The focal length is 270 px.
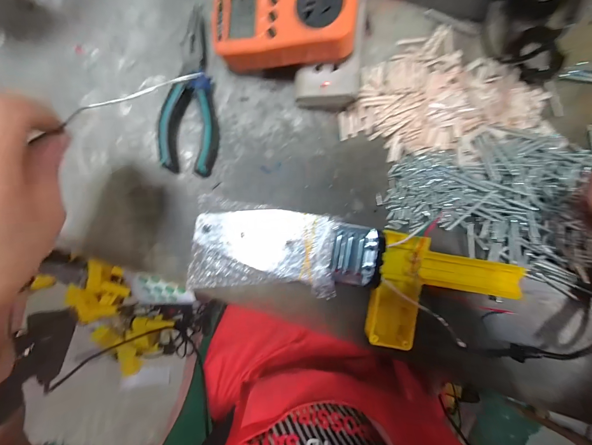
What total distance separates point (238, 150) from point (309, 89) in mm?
94

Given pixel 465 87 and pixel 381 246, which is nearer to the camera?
pixel 381 246

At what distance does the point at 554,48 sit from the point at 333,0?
26.6 cm

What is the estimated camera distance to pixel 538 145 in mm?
291

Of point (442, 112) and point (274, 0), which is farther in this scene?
point (442, 112)

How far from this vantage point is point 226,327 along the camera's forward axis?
44.8 cm

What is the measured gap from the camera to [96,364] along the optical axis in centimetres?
108.2

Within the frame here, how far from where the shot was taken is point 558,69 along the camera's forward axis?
294 mm

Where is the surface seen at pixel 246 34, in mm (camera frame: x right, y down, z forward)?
(-44, -166, 236)

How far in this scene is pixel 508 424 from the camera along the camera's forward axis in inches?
46.74

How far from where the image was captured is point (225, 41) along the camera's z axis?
0.791ft

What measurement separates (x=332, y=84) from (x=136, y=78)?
7.83 inches

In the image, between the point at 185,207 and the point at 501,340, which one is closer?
the point at 185,207

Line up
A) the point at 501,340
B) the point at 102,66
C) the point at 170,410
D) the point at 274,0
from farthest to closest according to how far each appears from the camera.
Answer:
the point at 170,410
the point at 501,340
the point at 102,66
the point at 274,0

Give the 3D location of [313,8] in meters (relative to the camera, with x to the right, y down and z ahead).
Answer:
(0.014, -0.176, 0.220)

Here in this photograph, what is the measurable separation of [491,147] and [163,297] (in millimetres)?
391

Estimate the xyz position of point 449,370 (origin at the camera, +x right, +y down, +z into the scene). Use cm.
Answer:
(19.6, 18.9, 34.1)

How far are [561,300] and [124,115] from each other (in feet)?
1.740

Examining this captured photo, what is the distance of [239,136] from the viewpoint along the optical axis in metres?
0.281

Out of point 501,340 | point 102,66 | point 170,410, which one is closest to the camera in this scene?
point 102,66

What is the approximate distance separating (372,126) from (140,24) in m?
0.259

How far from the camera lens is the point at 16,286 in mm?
170

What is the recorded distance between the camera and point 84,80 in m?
0.264
